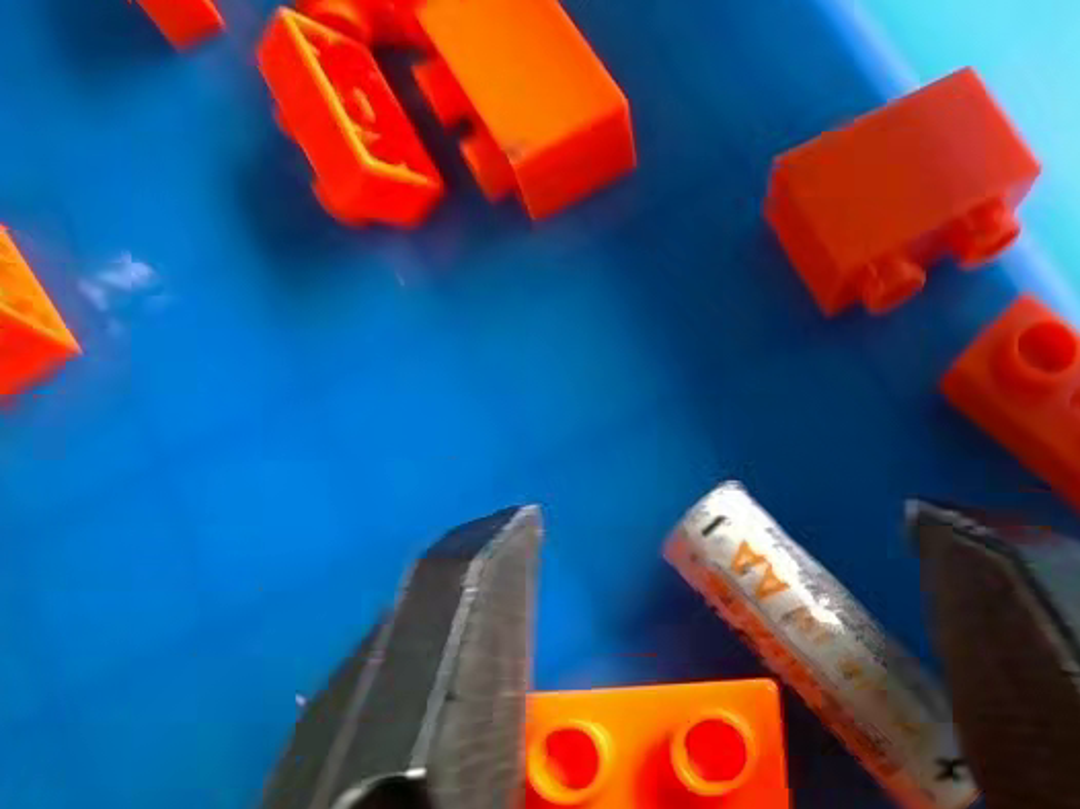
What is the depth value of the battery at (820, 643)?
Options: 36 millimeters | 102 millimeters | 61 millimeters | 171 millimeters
102 millimeters
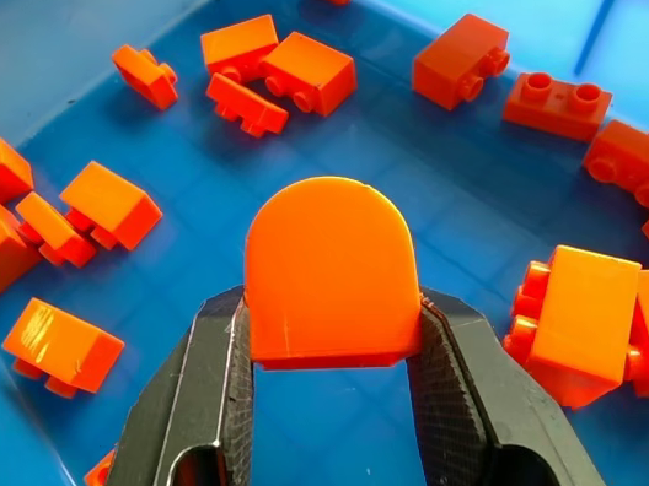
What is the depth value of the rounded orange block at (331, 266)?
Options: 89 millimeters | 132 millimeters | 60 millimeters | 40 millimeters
89 millimeters
